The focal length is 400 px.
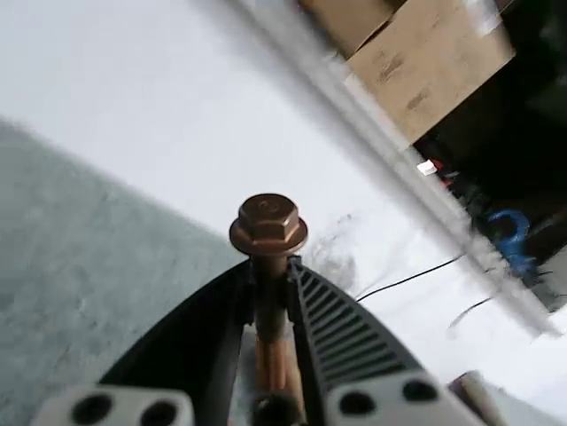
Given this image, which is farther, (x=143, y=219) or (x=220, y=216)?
(x=220, y=216)

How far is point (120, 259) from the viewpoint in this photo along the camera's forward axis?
1.221 feet

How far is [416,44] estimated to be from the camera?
0.50 m

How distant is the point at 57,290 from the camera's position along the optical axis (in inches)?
11.60

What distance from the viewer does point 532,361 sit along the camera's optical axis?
118.3cm

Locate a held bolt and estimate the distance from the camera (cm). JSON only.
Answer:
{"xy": [267, 226], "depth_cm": 12.2}

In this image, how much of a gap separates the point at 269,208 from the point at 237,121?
0.36 meters

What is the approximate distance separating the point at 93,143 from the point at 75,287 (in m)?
0.19

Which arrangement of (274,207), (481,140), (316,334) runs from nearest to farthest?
(316,334) → (274,207) → (481,140)

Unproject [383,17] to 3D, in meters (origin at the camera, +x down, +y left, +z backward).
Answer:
(-0.192, -0.098, -0.395)

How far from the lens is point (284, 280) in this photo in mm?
134

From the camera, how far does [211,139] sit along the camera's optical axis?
47.4 cm

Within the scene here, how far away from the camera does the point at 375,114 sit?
502 mm

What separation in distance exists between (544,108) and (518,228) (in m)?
0.23

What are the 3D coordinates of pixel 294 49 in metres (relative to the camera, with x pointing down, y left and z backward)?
(-0.173, -0.012, -0.425)

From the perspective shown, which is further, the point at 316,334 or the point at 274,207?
the point at 274,207

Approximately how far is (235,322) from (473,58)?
0.55 meters

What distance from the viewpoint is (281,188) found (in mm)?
552
